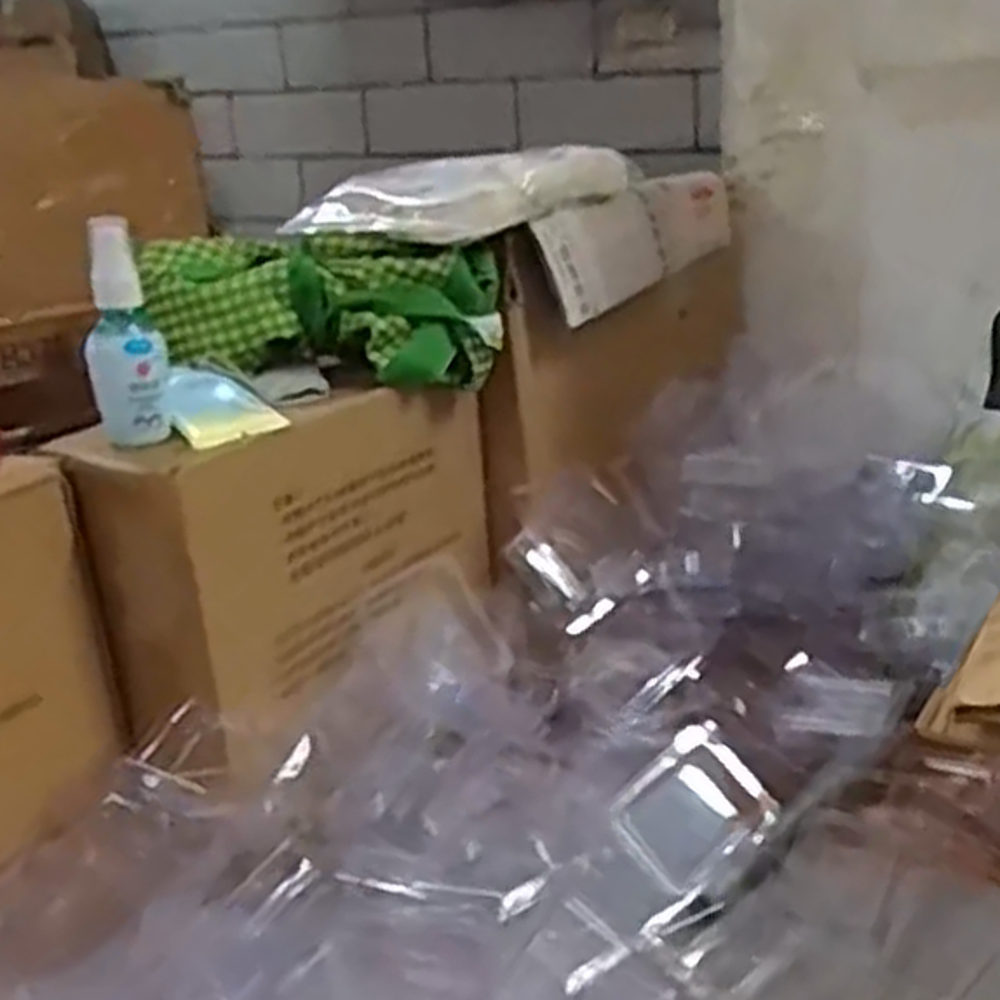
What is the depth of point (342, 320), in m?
0.740
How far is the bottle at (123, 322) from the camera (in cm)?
65.1
